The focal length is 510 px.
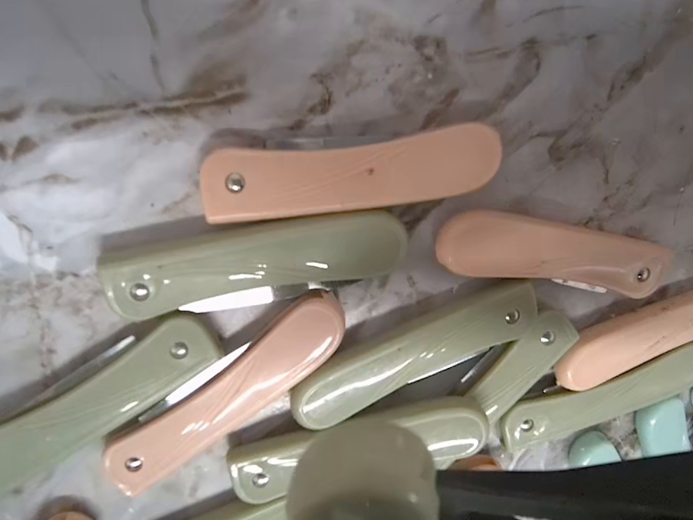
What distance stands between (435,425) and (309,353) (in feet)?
0.180

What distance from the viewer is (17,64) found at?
0.475ft

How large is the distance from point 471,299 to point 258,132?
0.307 feet

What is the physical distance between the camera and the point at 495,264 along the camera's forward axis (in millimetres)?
183

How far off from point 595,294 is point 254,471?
15.0 cm

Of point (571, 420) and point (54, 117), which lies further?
point (571, 420)

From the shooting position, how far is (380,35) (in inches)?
6.36

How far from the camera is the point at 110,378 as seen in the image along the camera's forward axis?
16.9 centimetres

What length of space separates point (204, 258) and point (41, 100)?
6.0 cm

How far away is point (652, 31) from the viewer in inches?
7.06

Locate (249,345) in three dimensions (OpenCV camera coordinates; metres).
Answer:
(-0.033, 0.028, 0.177)

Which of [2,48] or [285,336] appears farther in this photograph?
[285,336]

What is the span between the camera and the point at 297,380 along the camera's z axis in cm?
18.2

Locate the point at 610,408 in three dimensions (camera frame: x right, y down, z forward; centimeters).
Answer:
(11.3, 6.0, 21.8)

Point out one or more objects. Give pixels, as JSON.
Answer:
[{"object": "green knife", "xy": [359, 491]}]

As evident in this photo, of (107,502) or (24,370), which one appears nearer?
(24,370)

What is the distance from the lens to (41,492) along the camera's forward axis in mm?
187

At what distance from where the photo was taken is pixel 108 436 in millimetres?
183
